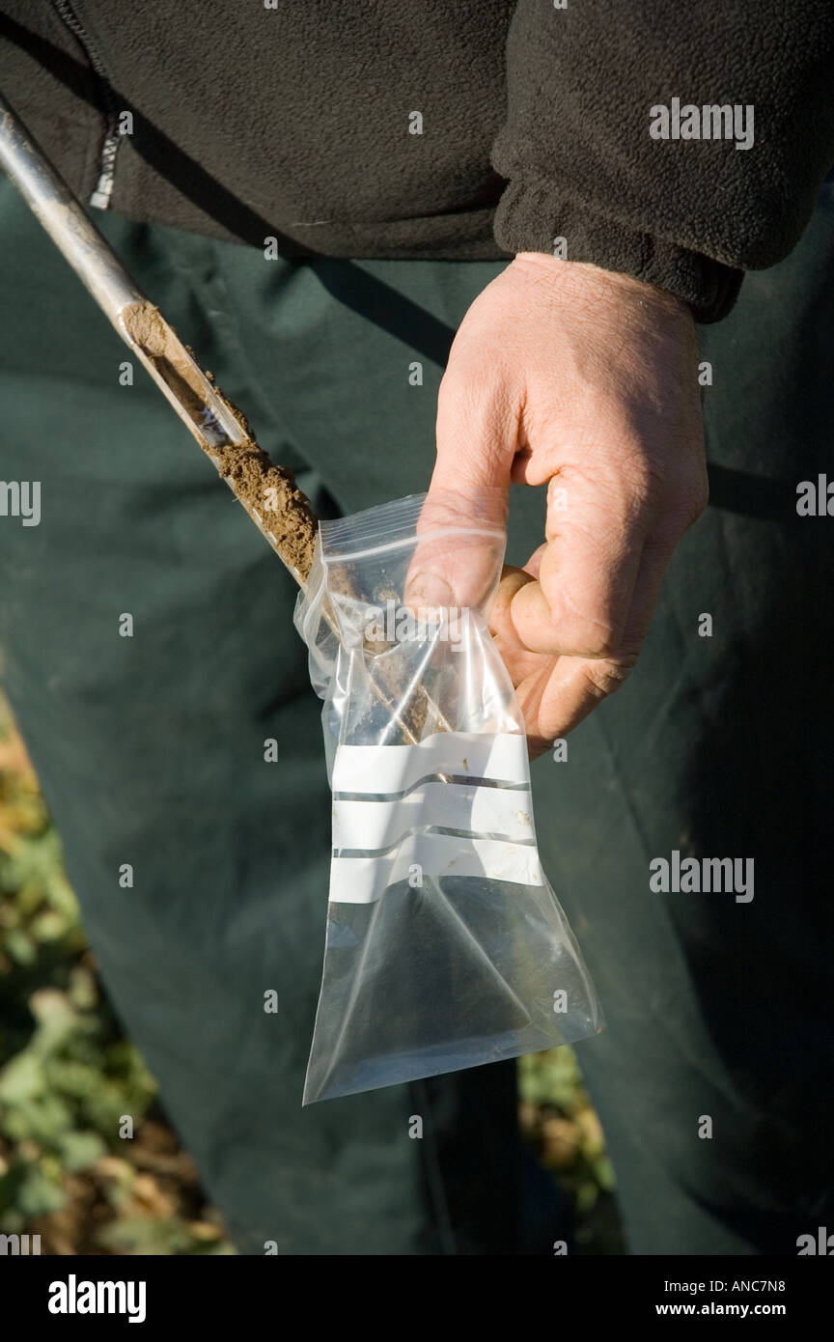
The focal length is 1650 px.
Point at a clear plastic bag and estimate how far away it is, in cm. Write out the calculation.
Location: (430, 818)
Opposite edges: (397, 501), (451, 1070)
Apparent size = √((451 - 397)² + (1070 - 501)²) = 572 px
True size ≈ 17.8 cm
Depth = focal length × true size / apparent size = 1650 × 17.8 / 572 = 51.3 cm
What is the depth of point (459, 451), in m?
0.49
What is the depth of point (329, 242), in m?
0.60
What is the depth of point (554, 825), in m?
0.67
